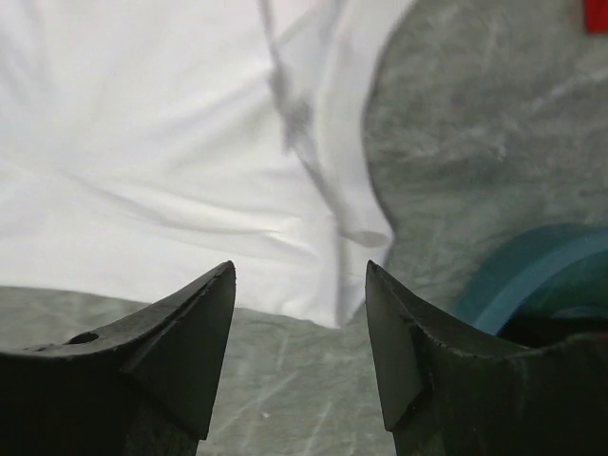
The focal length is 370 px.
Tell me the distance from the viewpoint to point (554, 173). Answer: about 22.6 cm
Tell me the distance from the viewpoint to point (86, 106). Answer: about 21.9 cm
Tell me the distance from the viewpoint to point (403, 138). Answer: about 22.1 cm
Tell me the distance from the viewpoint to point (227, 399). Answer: about 29.7 cm
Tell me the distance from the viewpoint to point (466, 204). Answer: about 23.5 cm
